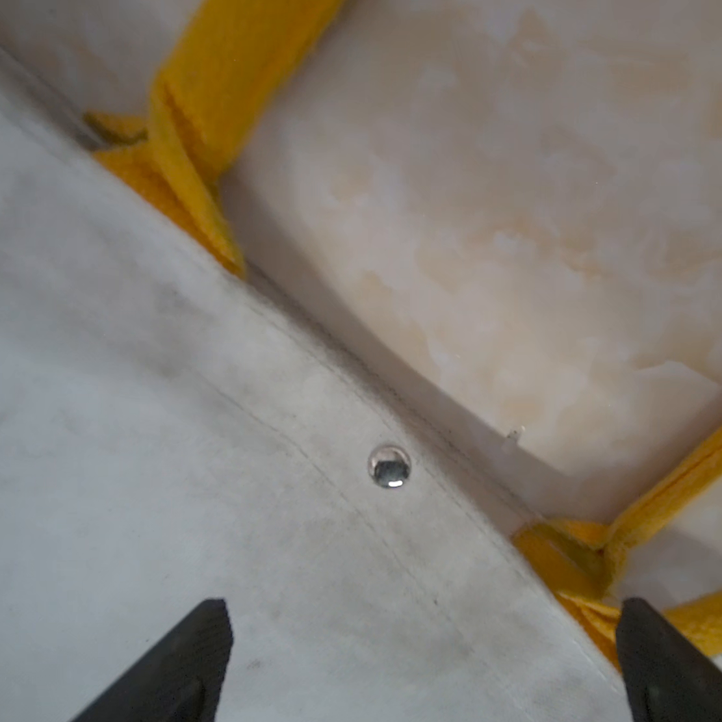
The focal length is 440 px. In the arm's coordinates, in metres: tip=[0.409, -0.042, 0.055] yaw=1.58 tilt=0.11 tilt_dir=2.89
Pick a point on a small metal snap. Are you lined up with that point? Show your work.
Small metal snap: at (388, 465)
Going straight down, the gripper lands at: (421, 500)
Gap right in the image ≈ -0.010 m
Gap up in the image ≈ 0.015 m
Image right, in the arm's axes = (cos(yaw), sin(yaw)) = (cos(1.58), sin(1.58)) = (-0.009, 1.000)
Image up, in the arm's axes = (-sin(yaw), cos(yaw)) = (-1.000, -0.009)
Move = gap right · image right + gap up · image up = -0.010 · (-0.009, 1.000) + 0.015 · (-1.000, -0.009) = (-0.015, -0.010) m
Goal = tip + move = (0.409, -0.042) + (-0.015, -0.010) = (0.394, -0.052) m
Length of the move = √((-0.015)² + (-0.010)²) = 0.018 m
Lined up (within 0.02 m)? 0.018 < 0.02, so yes
